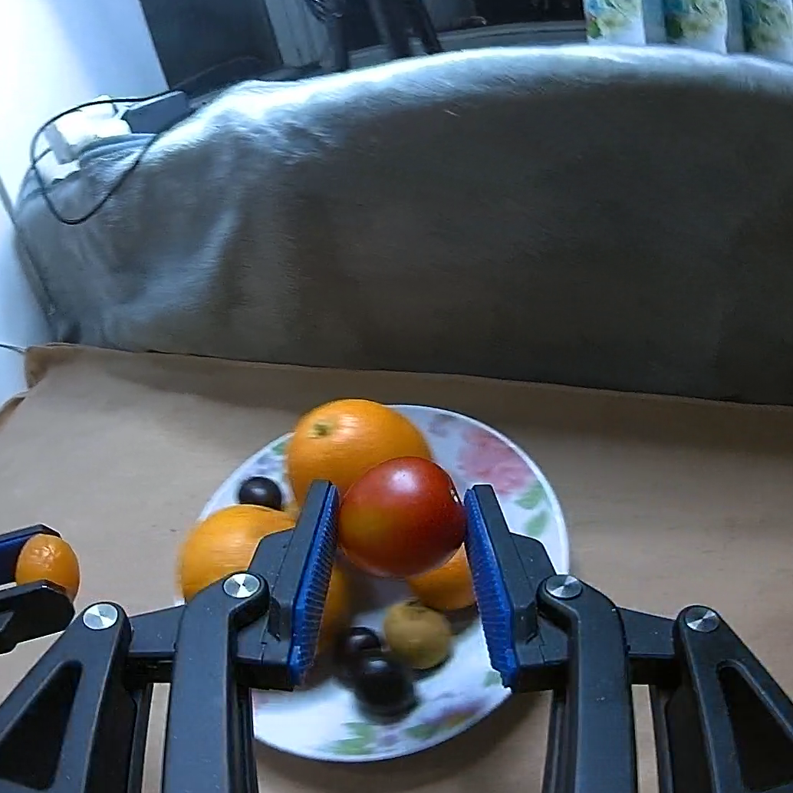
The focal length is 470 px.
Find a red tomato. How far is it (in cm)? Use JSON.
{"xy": [403, 517], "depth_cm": 10.7}
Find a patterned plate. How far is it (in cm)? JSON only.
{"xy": [317, 722], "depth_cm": 14.6}
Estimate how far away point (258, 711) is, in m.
0.149
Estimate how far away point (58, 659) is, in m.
0.050
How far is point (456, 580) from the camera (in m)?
0.173
